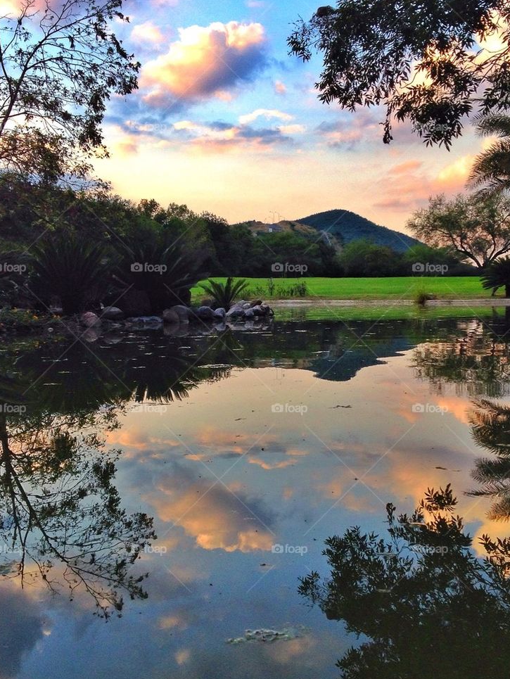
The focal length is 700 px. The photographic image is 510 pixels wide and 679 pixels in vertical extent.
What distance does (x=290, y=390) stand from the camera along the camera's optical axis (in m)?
8.71

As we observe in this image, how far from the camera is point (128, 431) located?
21.1 feet

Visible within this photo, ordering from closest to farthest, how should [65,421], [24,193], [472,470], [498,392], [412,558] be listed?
[412,558] < [472,470] < [65,421] < [498,392] < [24,193]

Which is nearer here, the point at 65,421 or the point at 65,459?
the point at 65,459

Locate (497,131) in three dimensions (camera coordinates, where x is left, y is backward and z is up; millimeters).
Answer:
(-12725, -36753, 10894)

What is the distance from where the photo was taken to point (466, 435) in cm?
611

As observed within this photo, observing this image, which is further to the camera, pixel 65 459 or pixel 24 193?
pixel 24 193

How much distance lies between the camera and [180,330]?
18.2 metres

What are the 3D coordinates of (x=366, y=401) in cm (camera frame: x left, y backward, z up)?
(-126, -788, -70)

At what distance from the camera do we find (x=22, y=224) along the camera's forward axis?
27046 mm

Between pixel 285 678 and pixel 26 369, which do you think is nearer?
pixel 285 678

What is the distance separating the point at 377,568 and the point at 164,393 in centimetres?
544

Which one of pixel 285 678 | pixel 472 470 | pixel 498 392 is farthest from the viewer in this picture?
pixel 498 392

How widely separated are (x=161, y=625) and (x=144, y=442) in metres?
3.17

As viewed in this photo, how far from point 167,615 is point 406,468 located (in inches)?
103

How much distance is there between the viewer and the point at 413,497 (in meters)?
4.47

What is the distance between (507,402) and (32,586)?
576 centimetres

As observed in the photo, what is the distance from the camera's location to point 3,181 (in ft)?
72.7

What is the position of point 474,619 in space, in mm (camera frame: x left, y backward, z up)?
(-922, -2869, -1176)

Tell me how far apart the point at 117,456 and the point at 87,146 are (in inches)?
725

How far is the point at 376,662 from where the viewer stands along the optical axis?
257 cm

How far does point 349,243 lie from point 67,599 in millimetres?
78363

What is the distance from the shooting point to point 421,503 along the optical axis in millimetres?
4362
